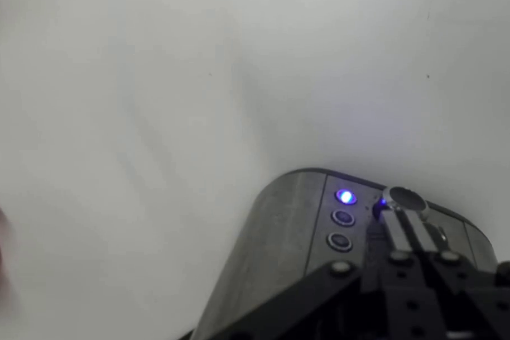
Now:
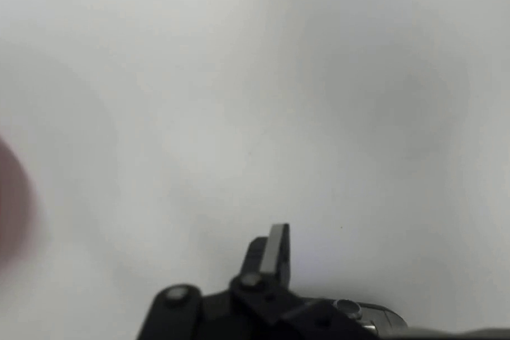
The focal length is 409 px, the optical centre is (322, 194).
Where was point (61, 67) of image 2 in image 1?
out of view
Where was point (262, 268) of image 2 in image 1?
on the gripper
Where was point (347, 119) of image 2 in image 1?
out of view
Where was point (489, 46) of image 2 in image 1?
out of view
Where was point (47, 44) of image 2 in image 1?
out of view
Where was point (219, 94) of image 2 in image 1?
out of view
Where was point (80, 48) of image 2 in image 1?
out of view
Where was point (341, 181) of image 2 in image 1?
out of view
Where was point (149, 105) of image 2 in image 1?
out of view
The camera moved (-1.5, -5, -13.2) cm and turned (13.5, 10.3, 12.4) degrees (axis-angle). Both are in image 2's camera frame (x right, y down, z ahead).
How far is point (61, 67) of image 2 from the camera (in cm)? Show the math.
Match in image 1: out of view, so can't triangulate
Depth by eye ≈ 32.0 cm
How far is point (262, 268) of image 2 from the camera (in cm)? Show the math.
Match in image 1: it moves with the camera, so can't triangulate
Depth by eye ≈ 12.5 cm
